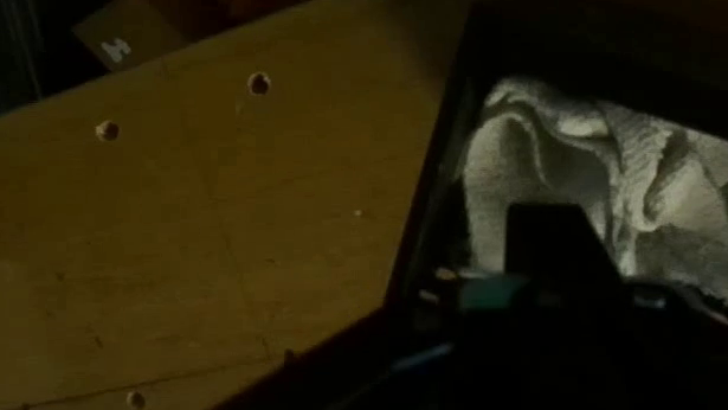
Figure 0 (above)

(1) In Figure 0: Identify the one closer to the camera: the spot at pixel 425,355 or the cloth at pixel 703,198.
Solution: That's the spot at pixel 425,355.
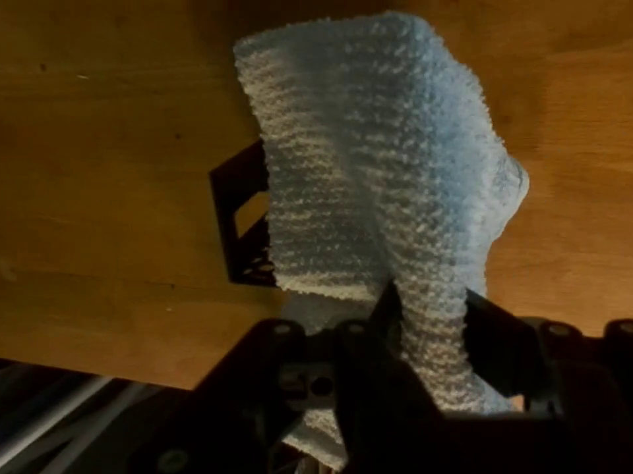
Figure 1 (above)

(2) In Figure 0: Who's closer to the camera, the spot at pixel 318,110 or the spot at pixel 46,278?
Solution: The spot at pixel 318,110 is closest.
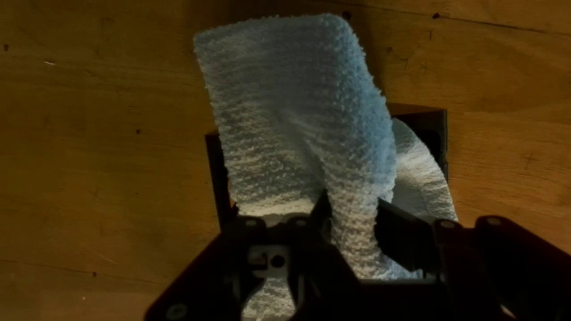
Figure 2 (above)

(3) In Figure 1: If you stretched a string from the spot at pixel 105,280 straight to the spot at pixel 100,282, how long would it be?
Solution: Close to 0.9 centimetres.
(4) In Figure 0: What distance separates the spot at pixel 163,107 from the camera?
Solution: Somewhere near 38.3 centimetres.
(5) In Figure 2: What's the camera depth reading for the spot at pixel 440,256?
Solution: That's 9.8 centimetres.
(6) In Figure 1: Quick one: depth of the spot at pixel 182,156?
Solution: 45.6 centimetres.
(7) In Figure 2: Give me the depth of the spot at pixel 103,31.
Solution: I'd say 30.1 centimetres.
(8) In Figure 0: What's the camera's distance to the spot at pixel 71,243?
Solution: 42.1 centimetres from the camera.
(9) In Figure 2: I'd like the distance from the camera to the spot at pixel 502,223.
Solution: Maybe 12.2 centimetres.
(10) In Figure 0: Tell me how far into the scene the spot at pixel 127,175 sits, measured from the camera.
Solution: 40.0 centimetres or so.
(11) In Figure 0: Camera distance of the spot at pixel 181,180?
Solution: 39.0 centimetres, roughly.
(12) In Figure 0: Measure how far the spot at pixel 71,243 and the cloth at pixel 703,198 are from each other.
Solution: I'd say 30.3 centimetres.
